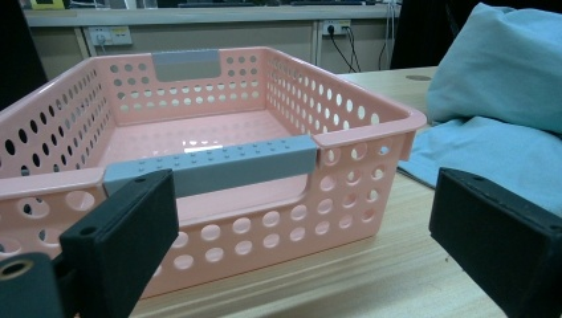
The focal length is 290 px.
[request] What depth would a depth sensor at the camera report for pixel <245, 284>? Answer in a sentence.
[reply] Seen from the camera, pixel <245, 284> lies at a depth of 0.155 metres.
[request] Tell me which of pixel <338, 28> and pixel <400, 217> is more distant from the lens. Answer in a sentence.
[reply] Of pixel <338, 28> and pixel <400, 217>, the one sitting further away is pixel <338, 28>.
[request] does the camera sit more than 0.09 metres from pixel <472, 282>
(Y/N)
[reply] Y.
